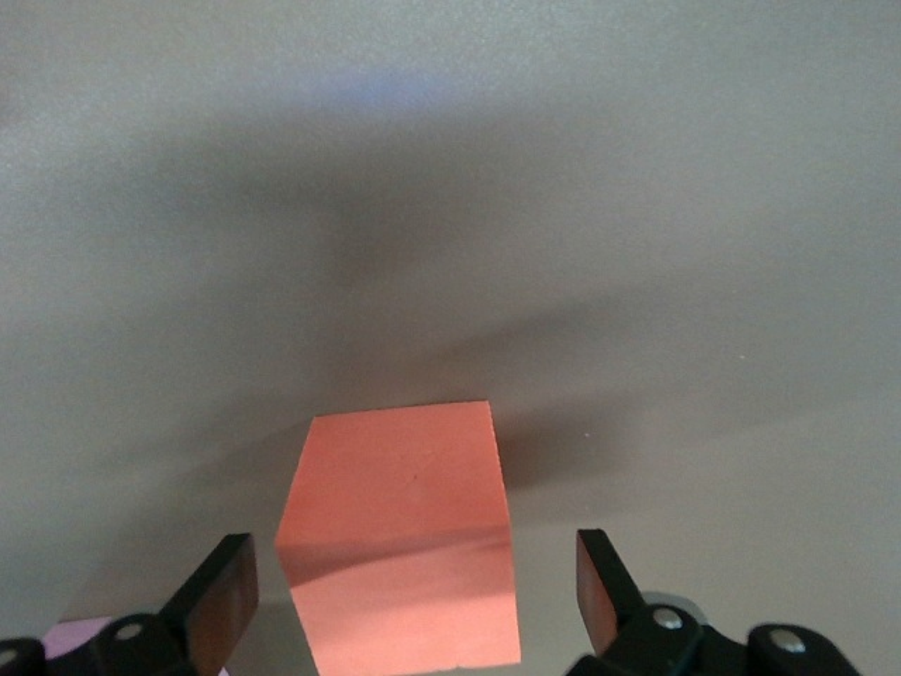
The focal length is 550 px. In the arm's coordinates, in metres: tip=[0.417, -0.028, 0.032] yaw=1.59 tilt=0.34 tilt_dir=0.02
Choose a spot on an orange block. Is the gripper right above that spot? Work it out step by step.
Orange block: at (401, 544)
Where the gripper would land: (417, 538)
Gap right in the picture ≈ -0.003 m
Gap up in the picture ≈ 0.015 m
Picture right, in the arm's axes = (cos(yaw), sin(yaw)) = (cos(1.59), sin(1.59)) = (-0.019, 1.000)
Picture up, in the arm's axes = (-sin(yaw), cos(yaw)) = (-1.000, -0.019)
Move = gap right × picture right + gap up × picture up = -0.003 × (-0.019, 1.000) + 0.015 × (-1.000, -0.019) = (-0.015, -0.003) m
New position = tip + move = (0.417, -0.028) + (-0.015, -0.003) = (0.402, -0.031) m
Distance to move = √((-0.015)² + (-0.003)²) = 0.015 m
Lined up (within 0.02 m)? 0.015 < 0.02, so yes
